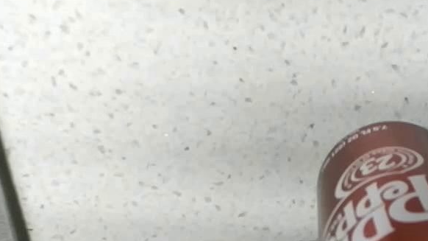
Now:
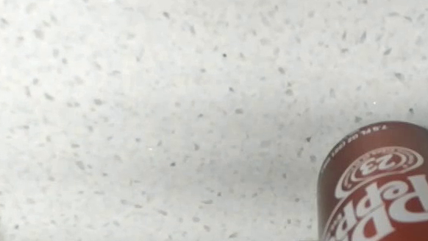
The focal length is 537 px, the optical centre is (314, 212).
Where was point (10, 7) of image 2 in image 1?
[39, 4]
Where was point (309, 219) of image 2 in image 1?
[312, 200]
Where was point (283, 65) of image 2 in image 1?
[289, 57]
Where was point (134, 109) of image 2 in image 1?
[151, 98]
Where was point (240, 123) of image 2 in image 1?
[249, 111]
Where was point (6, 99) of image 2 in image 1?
[34, 89]
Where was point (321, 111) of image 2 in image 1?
[324, 100]
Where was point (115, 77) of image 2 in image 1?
[134, 68]
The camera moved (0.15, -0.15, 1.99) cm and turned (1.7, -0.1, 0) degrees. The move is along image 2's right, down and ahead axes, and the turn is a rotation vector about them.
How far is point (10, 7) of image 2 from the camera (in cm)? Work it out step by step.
Match in image 1: (39, 4)
Lens distortion: small
Without the rotation = (39, 4) rotated by (-1.7, 0.1, 0) degrees = (43, 22)
Parallax in x = 43 − 10 = 33 px
Pixels from centre = 43 − 314 = -271 px
Depth = (focal length × move right − pixels from centre × move ahead) ÷ parallax = (537 × 0.15 − (-271) × 1.99) ÷ 33 = (80.55 − (-539.29)) ÷ 33 = 619.84 ÷ 33 = 18.8 cm
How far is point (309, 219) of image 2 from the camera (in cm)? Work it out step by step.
Match in image 1: (312, 200)
Lens distortion: small
Without the rotation = (312, 200) rotated by (-1.7, 0.1, 0) degrees = (313, 216)
Parallax in x = 313 − 309 = 4 px, too small to triangulate
Depth by eye ≈ 23.6 cm
